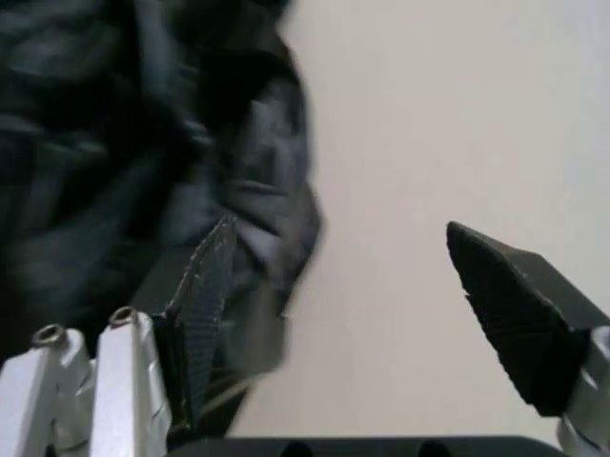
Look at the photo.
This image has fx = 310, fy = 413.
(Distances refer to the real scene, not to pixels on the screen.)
The straight-line distance between pixel <538, 109> and pixel <394, 172> is 21.9 centimeters.
Pixel <325, 319> appears at a camera distance of 34.0 centimeters.
The distance between the lens and pixel <393, 357> is 35.5 centimeters.
Pixel <433, 423> is at a depth of 36.4 centimeters.
